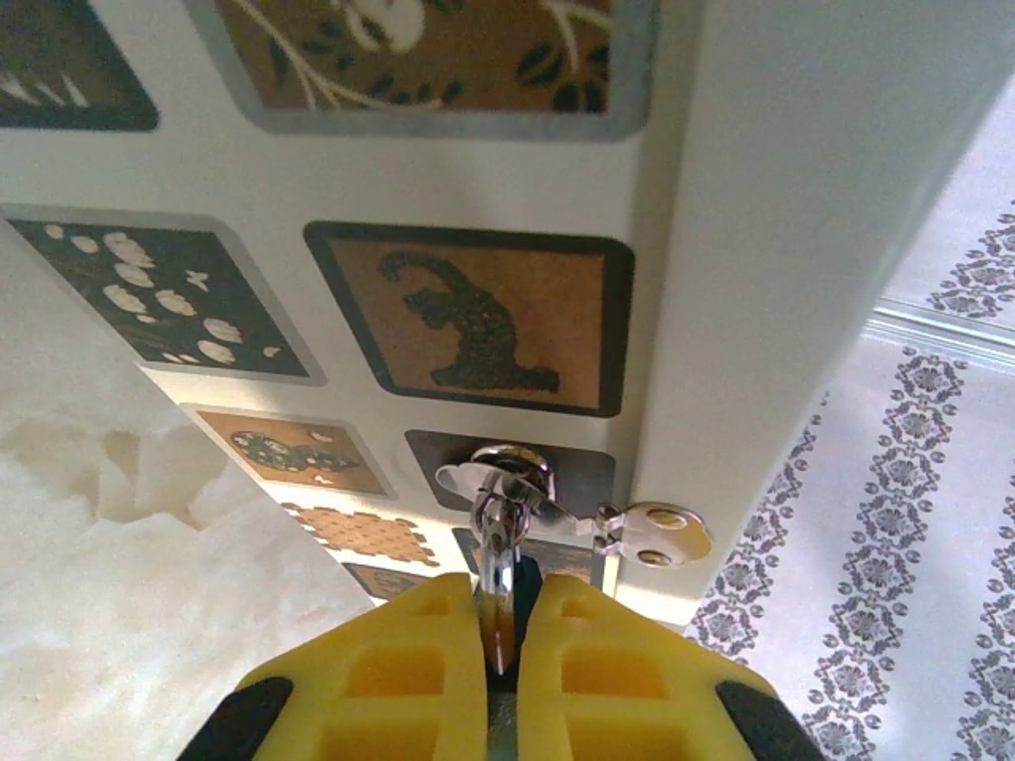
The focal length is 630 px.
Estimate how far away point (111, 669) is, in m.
0.154
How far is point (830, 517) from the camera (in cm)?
71.6
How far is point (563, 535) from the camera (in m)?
0.093
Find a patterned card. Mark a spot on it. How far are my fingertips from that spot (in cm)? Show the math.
Where the fingertips would meet: pixel (502, 613), depth ≈ 9.4 cm
Patterned card: pixel (463, 316), depth ≈ 5.8 cm
Forward = object depth − fingertip depth = 5.8 − 9.4 = -3.6 cm
Right of the fingertips ≈ -0.4 cm
Down from the fingertips ≈ -4.1 cm
Straight-line distance = √(forward² + right² + down²) = √((-3.6)² + (-0.4)² + (-4.1)²) = 5.5 cm
